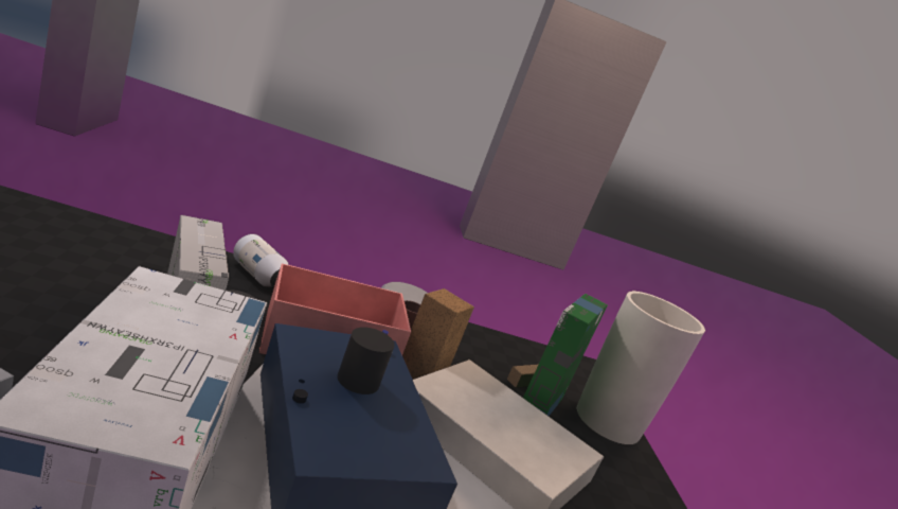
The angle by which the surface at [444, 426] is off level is 90°.
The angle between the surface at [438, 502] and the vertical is 0°.
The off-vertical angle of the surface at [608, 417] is 3°.
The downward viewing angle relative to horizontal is 18°.
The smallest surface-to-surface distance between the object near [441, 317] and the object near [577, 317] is 4 in.
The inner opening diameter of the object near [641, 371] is 4 in.
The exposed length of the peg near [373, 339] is 2 in.
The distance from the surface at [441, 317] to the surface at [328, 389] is 8 in.
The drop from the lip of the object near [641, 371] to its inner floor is 6 in.
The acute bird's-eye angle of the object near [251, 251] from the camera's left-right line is 44°.
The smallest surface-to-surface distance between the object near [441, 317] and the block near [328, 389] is 2 in.
